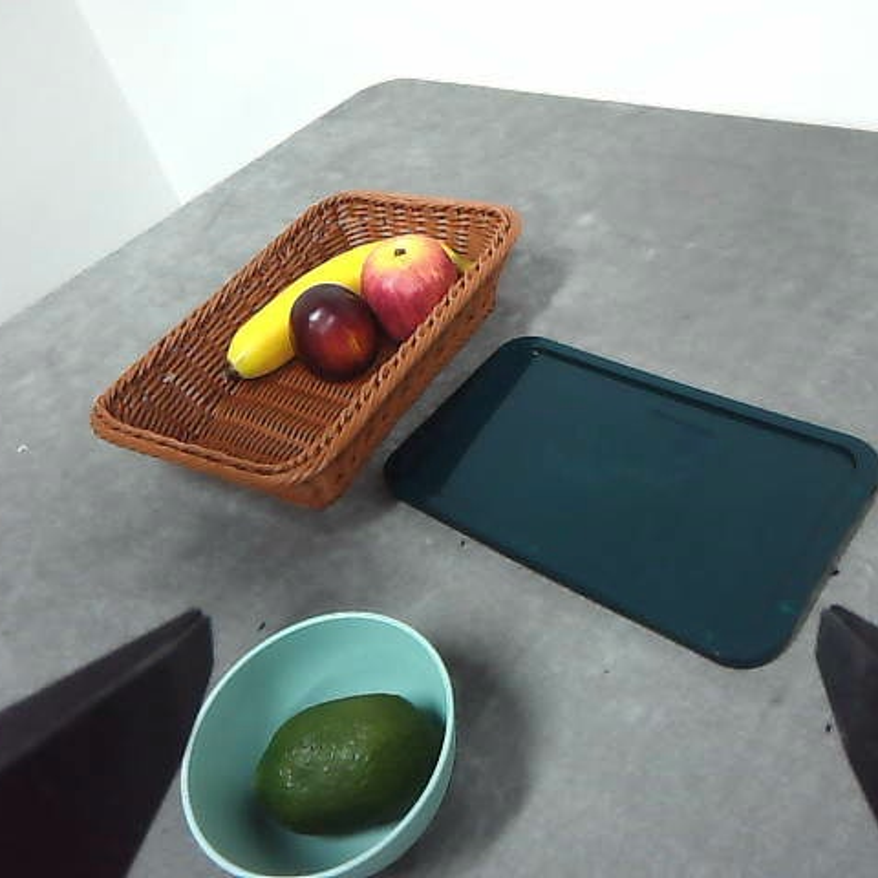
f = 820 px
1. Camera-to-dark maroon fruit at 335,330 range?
56.5 cm
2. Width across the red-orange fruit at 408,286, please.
7.0 cm
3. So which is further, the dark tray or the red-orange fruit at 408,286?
the red-orange fruit
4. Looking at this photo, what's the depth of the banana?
59.2 cm
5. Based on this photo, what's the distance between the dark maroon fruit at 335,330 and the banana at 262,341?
6.4 cm
